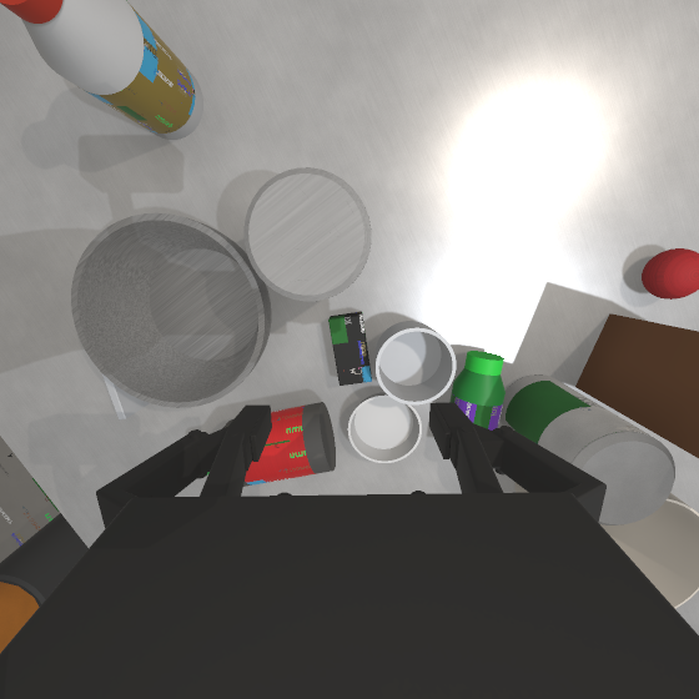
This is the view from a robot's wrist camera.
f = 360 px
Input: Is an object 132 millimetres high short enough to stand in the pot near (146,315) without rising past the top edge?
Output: no
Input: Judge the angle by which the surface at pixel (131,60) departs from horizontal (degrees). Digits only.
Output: 90
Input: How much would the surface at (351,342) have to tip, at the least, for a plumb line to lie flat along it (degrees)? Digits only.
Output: 90
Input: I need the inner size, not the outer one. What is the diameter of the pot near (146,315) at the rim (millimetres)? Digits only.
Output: 134
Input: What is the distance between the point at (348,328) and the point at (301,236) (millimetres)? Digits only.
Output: 113
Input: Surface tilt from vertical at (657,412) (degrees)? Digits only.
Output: 0
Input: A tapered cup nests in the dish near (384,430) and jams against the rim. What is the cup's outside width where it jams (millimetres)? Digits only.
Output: 63
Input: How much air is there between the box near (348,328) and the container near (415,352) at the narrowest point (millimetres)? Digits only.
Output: 5
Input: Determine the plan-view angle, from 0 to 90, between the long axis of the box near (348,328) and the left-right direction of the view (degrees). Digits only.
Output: 81
